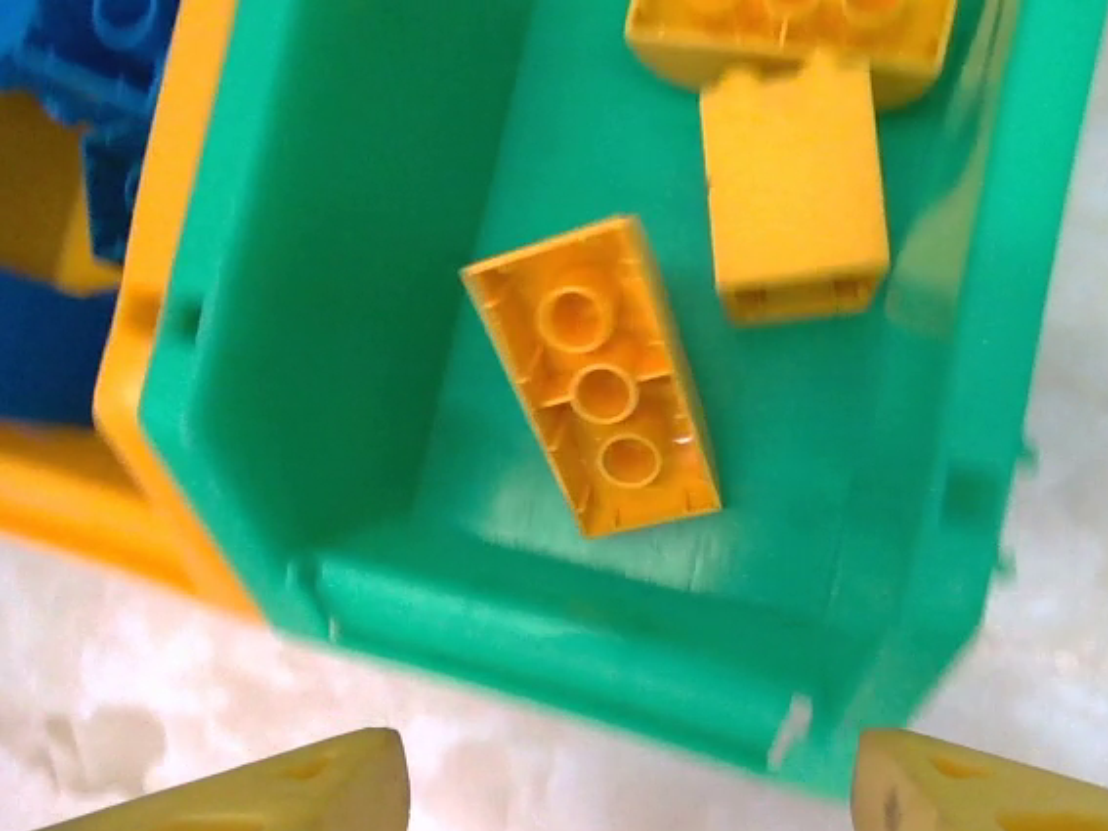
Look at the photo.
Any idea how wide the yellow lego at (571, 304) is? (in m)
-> 0.031 m
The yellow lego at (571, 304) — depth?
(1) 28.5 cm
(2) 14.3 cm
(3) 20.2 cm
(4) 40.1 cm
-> 2
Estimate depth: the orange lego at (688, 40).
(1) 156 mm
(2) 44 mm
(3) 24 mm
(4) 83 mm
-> 1
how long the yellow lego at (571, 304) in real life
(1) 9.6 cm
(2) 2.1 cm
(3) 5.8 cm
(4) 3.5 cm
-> 3
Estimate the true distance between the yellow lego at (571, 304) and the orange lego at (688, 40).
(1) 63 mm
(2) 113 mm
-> 1
